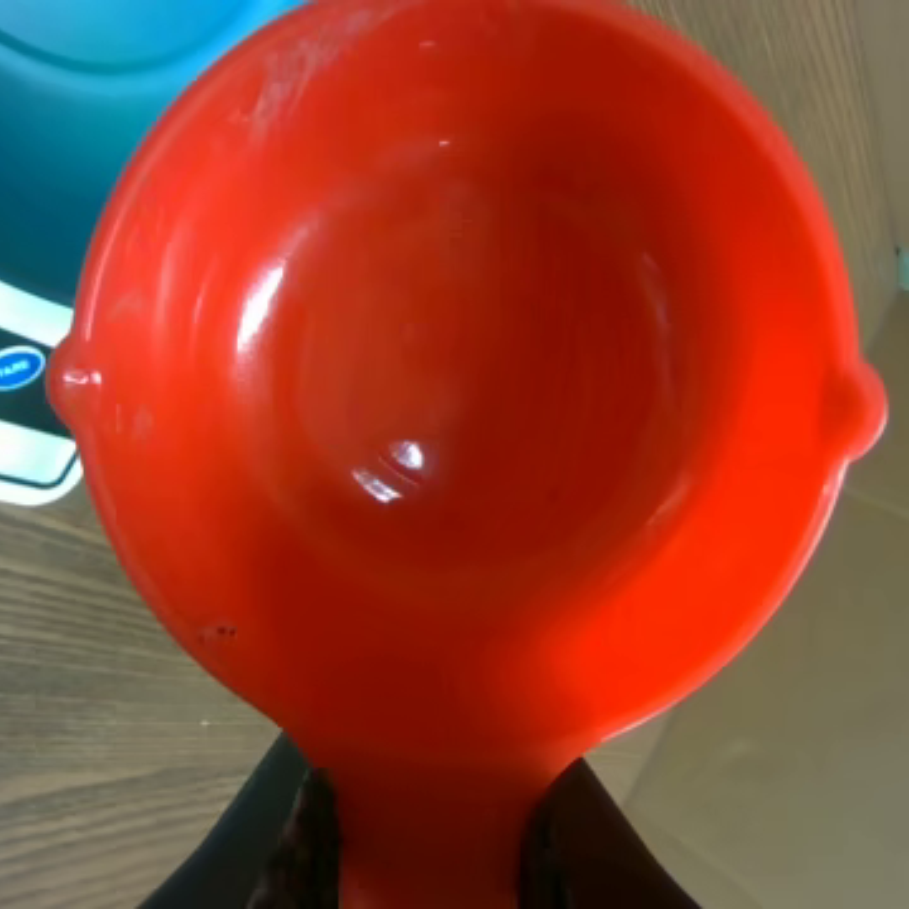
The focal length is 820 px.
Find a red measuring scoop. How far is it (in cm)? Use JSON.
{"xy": [470, 392], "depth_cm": 9.8}
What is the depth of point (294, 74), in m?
0.082
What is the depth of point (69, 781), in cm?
30.0
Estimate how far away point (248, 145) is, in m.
0.085
